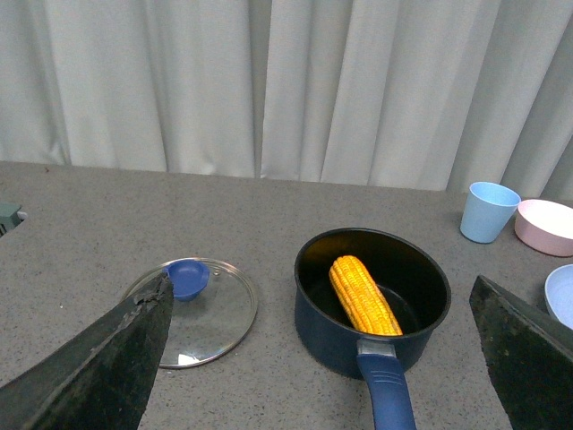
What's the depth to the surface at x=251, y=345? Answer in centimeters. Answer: The camera is 40.2 centimetres from the surface at x=251, y=345.
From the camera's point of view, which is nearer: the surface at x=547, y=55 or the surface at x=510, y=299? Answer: The surface at x=510, y=299, I think.
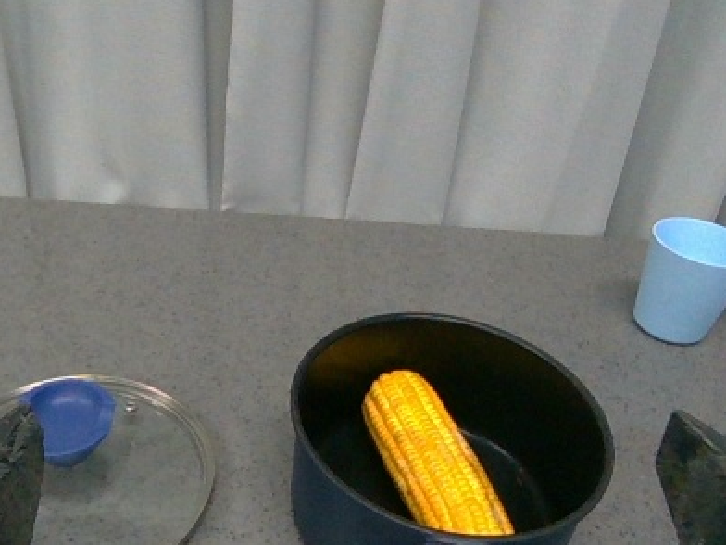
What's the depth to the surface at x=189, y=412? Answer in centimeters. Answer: The camera is 47.5 centimetres from the surface at x=189, y=412.
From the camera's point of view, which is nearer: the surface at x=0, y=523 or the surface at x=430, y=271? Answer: The surface at x=0, y=523, I think.
